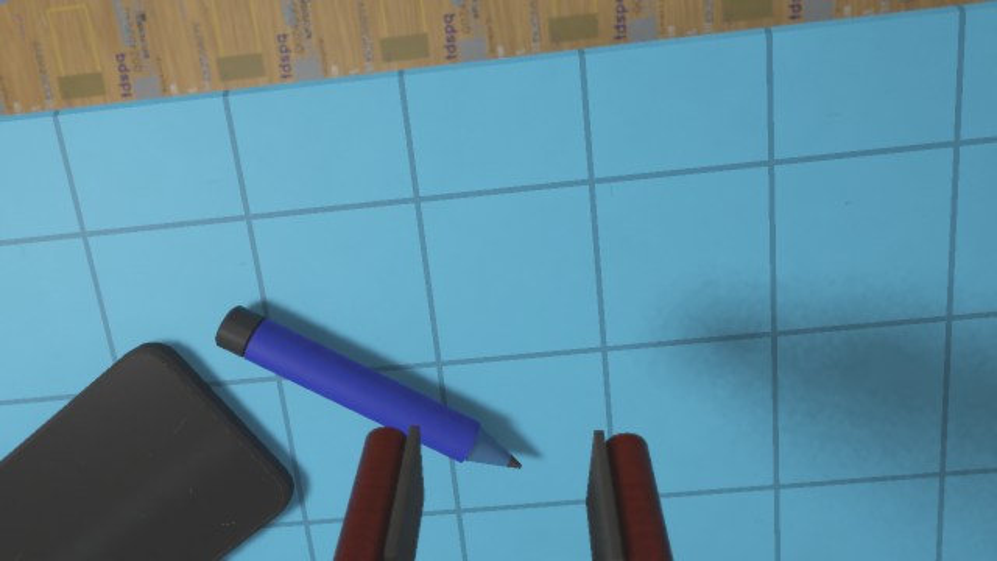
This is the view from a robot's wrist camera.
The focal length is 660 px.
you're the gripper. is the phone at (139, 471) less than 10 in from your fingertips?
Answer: yep
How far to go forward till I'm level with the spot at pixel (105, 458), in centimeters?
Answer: 5.9 cm
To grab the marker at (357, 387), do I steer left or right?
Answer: left
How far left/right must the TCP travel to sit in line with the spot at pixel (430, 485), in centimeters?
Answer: left 2.7 cm
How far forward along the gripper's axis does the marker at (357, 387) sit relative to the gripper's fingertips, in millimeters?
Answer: 62 mm
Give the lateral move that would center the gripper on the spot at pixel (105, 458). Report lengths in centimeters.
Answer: left 13.8 cm
